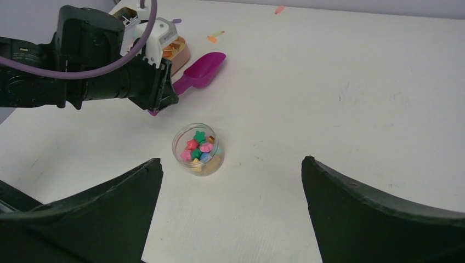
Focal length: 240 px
What's nearer the fingertips, the magenta scoop at (199, 74) or the jar? jar
